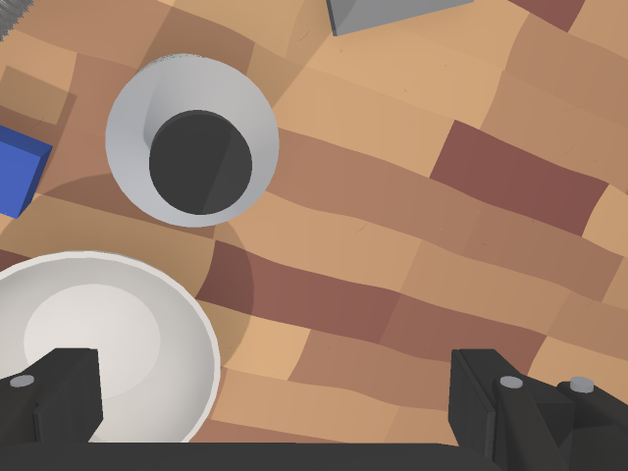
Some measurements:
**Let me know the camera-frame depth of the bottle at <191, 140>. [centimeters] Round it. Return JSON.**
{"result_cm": 17}

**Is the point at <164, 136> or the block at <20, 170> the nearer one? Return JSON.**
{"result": "point at <164, 136>"}

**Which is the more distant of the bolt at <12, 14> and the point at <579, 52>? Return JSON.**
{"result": "point at <579, 52>"}

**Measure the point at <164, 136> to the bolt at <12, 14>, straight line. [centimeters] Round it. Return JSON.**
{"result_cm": 12}

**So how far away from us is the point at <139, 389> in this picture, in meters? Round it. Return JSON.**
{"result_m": 0.32}

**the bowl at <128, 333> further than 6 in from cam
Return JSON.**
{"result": true}

